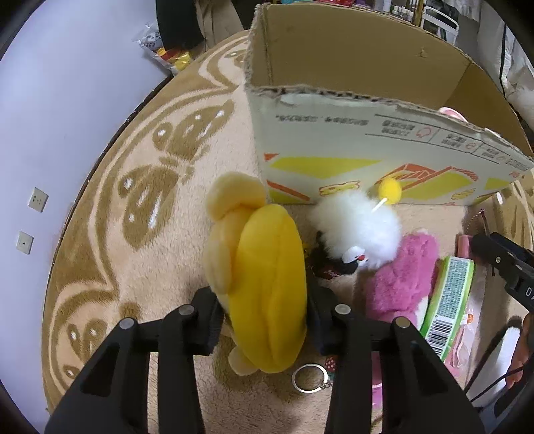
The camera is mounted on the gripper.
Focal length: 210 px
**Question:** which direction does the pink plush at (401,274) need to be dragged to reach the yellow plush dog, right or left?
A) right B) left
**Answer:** B

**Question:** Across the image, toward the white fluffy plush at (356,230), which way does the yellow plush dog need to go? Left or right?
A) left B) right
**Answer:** B

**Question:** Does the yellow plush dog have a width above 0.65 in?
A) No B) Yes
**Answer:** B

